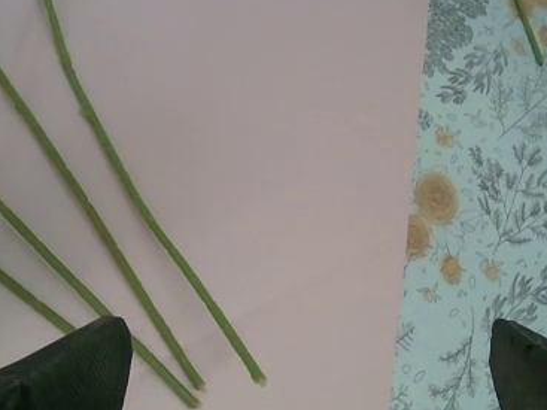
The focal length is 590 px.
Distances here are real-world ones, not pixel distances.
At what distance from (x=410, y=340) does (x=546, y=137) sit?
243mm

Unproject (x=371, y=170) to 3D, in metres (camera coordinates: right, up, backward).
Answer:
(0.070, 0.024, -0.416)

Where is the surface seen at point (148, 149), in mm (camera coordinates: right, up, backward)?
(-74, 32, -355)

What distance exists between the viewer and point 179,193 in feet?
1.162

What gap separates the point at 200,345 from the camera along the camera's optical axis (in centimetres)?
32.8

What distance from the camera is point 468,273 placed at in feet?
1.384

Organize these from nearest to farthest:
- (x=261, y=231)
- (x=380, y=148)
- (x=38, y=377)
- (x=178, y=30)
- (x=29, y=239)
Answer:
(x=38, y=377) < (x=29, y=239) < (x=261, y=231) < (x=178, y=30) < (x=380, y=148)

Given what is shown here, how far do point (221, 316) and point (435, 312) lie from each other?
15.7 centimetres

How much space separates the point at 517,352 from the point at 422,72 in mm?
377

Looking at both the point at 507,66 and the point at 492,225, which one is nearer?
the point at 492,225

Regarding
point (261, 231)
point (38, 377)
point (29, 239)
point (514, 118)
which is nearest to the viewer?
point (38, 377)

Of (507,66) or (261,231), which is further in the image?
(507,66)

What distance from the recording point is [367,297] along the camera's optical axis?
1.250ft

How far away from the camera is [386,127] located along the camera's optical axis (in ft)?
1.428

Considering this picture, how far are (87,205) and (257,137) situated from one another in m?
0.118

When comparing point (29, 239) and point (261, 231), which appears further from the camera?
point (261, 231)

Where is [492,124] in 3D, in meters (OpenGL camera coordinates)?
(0.182, 0.067, -0.482)

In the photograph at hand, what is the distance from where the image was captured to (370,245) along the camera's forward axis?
0.396 m

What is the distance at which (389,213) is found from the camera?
41.1 centimetres

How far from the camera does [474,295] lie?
41.8 cm

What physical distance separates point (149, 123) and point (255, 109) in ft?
0.237

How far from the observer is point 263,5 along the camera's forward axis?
0.426 m

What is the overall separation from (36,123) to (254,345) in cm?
17.5
